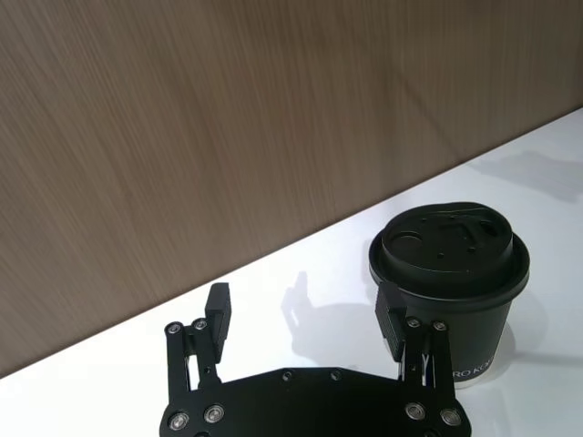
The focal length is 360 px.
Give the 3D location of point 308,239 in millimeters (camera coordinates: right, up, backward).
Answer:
(20, -21, -439)

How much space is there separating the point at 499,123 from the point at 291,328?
0.404 metres

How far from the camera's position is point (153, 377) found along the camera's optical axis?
31.9 centimetres

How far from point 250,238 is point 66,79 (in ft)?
0.725

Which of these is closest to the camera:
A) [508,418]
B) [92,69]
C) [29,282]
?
[508,418]

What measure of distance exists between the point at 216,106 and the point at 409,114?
224mm

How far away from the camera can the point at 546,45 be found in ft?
1.518

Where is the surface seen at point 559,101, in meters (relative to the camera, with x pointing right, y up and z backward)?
(0.400, 0.181, -0.531)

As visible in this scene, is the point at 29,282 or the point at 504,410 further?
the point at 29,282

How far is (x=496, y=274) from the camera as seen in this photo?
19.0 cm

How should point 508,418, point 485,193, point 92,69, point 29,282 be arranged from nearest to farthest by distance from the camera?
point 508,418 < point 92,69 < point 29,282 < point 485,193

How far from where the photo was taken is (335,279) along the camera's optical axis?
0.371 meters

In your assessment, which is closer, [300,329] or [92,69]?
[92,69]

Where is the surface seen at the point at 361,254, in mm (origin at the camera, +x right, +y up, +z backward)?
(76, -35, -396)

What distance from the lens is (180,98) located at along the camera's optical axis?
30.1 centimetres

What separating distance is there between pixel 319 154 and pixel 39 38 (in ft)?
0.824

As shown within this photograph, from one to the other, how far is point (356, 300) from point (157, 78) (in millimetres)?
260

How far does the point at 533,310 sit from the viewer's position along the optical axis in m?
0.284

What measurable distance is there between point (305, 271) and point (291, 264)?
2.4 cm

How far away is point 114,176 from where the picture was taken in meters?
0.309

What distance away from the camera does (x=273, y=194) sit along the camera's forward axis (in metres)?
0.384

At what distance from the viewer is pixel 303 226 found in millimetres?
425

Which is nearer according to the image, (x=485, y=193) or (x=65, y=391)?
(x=65, y=391)
